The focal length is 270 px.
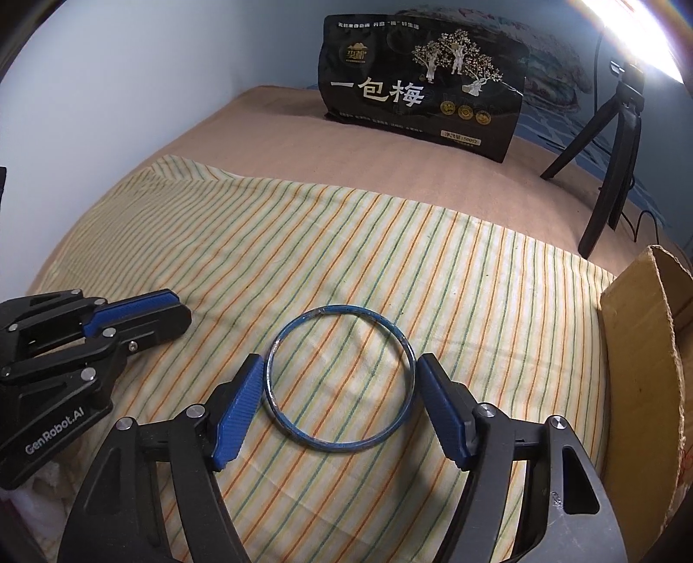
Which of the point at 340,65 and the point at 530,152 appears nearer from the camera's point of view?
the point at 340,65

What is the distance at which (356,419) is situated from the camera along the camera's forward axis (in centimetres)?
10.3

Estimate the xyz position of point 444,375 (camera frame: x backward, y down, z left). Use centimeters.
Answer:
(-9.4, 3.4, -4.0)

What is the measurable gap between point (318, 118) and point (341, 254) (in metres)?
0.247

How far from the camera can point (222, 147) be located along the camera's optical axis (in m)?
0.259

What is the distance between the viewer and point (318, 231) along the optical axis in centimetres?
16.6

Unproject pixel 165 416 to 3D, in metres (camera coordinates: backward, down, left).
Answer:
(-0.101, 0.065, 0.088)

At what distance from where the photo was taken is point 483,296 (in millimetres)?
135

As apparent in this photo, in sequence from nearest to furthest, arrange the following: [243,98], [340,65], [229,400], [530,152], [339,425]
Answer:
[229,400]
[339,425]
[340,65]
[530,152]
[243,98]

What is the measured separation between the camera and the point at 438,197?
19.2 centimetres

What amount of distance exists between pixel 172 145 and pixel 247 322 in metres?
0.338

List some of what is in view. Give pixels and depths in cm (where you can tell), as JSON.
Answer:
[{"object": "thin blue bangle", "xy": [340, 378]}, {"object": "striped cloth", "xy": [347, 242], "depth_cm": 16.1}, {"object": "cardboard box", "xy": [646, 368]}]

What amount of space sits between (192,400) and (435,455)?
11.4 cm

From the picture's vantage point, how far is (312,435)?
0.100m

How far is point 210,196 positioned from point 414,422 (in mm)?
218

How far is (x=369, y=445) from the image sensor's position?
0.097 meters

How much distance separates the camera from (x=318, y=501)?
0.270 ft

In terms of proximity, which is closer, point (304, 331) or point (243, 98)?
point (304, 331)
